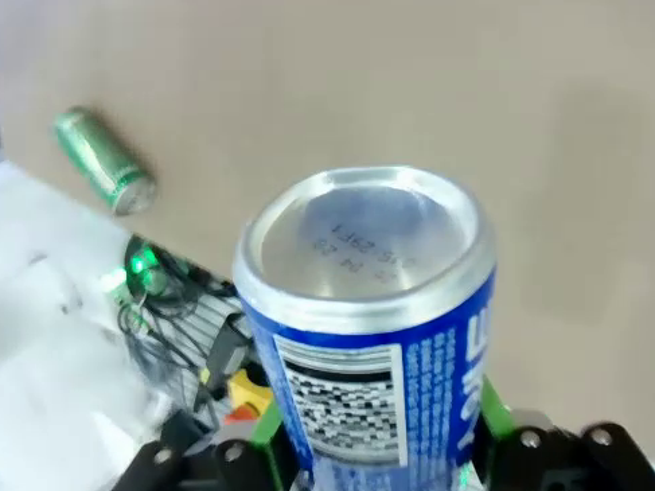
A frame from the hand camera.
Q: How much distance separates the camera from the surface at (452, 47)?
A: roughly 216 millimeters
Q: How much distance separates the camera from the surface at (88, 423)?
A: roughly 1599 millimeters
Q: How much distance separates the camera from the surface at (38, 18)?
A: roughly 401 millimeters
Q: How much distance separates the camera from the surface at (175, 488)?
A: roughly 93 millimeters
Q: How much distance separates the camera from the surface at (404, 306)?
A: roughly 74 millimeters
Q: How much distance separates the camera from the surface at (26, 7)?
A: roughly 407 millimeters
